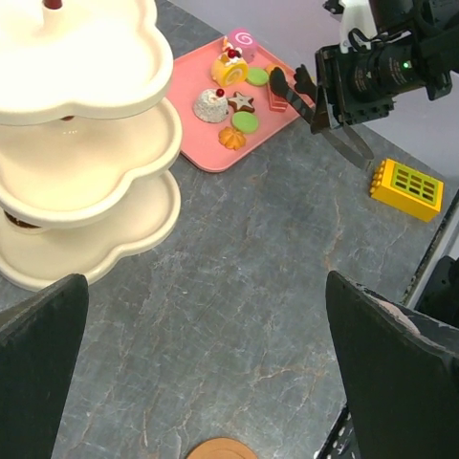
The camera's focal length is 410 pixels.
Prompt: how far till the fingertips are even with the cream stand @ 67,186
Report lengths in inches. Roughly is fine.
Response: 8

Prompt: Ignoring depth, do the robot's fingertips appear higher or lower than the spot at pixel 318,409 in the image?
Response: higher

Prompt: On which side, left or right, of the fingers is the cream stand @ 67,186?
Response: left

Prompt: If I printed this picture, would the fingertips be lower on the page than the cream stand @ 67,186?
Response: yes

